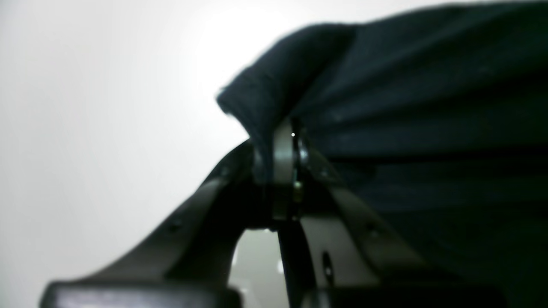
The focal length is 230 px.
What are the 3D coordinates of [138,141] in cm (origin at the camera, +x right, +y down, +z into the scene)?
(-15.8, -1.7, 26.3)

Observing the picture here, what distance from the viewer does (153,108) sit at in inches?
10.28

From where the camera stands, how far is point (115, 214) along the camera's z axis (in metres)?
0.26

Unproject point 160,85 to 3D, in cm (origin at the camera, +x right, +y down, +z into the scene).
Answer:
(-13.2, -8.0, 26.1)

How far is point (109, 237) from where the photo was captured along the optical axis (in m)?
0.26

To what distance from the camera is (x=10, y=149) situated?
31.2cm

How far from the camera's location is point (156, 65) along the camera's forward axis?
0.862 feet

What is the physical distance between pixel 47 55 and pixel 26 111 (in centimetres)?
8.1

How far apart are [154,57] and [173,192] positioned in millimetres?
155

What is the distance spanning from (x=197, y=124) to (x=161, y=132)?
0.04 meters

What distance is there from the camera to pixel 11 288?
0.30 metres

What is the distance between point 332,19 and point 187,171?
0.696 ft

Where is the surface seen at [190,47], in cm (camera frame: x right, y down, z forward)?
(-9.8, -12.1, 25.8)

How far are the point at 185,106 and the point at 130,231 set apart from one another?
0.15 m

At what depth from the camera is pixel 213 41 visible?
0.835 feet

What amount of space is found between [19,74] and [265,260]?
1.296 ft

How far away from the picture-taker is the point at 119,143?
27.0cm

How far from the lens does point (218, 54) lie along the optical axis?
25.2 centimetres
